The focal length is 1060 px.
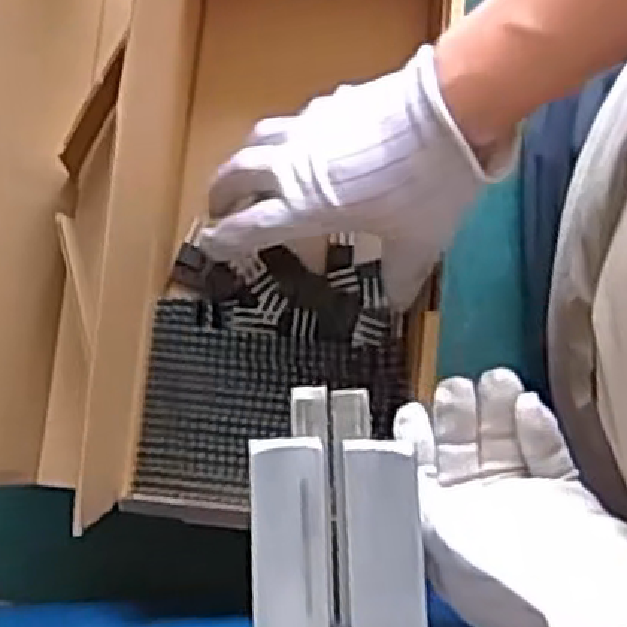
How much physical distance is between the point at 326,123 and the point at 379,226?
6.2 centimetres

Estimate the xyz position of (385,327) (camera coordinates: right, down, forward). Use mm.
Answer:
(41, 7, 613)

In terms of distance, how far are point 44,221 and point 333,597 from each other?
315mm

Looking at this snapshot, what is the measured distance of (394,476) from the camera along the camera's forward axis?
366mm

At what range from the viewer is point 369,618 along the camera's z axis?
0.364m

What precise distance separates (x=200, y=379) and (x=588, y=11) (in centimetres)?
28.2

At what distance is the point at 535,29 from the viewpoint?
18.30 inches

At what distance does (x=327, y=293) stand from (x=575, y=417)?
0.507 feet

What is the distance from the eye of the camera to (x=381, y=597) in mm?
366

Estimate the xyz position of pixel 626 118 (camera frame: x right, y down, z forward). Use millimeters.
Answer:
(158, -99, 545)

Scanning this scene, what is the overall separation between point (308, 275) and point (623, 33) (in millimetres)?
231

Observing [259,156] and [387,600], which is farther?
[259,156]

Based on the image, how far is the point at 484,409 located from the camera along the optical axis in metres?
0.515

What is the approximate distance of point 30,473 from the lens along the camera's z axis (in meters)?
0.589

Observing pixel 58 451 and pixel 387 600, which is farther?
pixel 58 451

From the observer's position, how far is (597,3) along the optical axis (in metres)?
0.455

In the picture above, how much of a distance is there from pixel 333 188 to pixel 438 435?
0.426 ft

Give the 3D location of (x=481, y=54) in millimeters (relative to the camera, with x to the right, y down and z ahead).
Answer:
(76, -118, 479)

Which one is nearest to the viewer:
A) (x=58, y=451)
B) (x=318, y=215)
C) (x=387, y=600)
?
(x=387, y=600)

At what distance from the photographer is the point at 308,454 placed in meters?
0.362

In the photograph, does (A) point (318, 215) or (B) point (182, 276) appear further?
(B) point (182, 276)

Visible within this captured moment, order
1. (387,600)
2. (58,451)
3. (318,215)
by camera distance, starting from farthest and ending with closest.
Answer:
1. (58,451)
2. (318,215)
3. (387,600)

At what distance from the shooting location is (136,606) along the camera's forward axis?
0.603 metres
